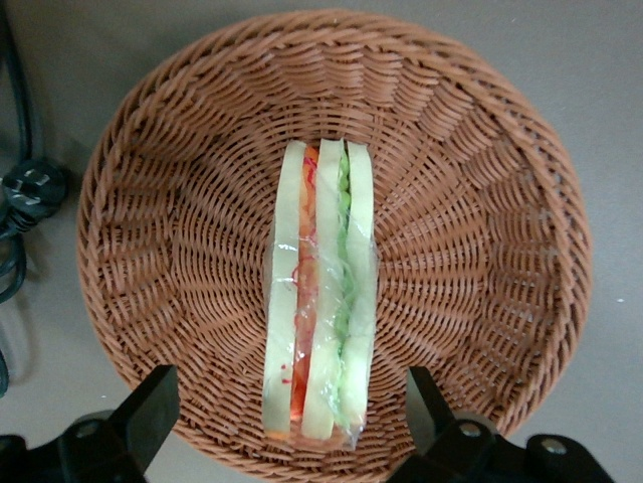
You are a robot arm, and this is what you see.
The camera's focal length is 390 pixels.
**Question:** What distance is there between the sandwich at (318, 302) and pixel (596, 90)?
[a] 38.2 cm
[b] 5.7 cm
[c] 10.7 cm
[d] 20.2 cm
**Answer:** d

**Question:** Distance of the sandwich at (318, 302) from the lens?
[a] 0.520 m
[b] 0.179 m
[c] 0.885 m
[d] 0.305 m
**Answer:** b

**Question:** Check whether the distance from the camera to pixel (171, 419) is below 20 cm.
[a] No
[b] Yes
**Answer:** b

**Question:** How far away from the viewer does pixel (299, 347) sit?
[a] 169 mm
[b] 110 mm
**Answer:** a

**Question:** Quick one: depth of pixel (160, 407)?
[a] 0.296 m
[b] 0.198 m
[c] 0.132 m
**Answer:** c

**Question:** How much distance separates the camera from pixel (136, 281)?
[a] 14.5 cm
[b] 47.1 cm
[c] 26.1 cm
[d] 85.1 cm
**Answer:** c

